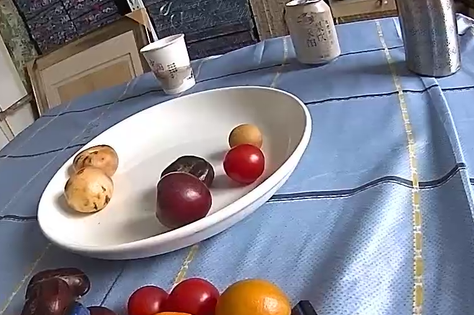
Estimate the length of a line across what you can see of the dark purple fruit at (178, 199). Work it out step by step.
Physical span: about 3.7 cm
Endpoints: (156, 199), (211, 199)
Span in pixels = 211 - 156 = 55 px
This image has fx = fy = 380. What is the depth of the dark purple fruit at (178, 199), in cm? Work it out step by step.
Distance from the camera = focal length * physical span / span in pixels = 380 * 3.7 / 55 = 25.6 cm
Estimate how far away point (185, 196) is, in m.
0.257
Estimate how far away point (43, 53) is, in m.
1.662
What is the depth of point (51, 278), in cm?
22.4
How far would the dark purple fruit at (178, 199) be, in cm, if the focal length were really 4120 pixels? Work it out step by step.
Distance from the camera = focal length * physical span / span in pixels = 4120 * 3.7 / 55 = 277.2 cm
